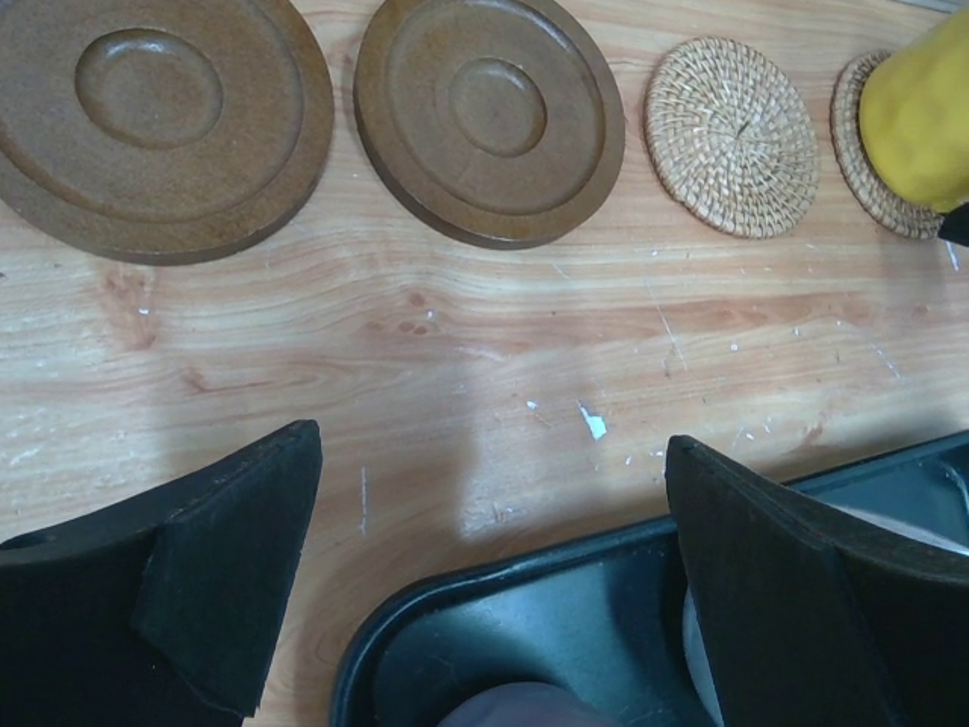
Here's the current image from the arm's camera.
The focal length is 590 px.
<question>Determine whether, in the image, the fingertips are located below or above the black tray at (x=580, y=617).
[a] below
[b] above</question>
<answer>b</answer>
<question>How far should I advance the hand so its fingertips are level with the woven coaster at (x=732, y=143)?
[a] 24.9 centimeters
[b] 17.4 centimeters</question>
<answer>b</answer>
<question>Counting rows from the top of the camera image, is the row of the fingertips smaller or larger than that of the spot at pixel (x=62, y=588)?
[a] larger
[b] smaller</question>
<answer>b</answer>
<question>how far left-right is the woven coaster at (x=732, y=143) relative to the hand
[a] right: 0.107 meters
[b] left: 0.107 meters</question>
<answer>a</answer>
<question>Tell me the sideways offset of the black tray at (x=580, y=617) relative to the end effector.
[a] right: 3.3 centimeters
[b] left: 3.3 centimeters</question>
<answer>a</answer>
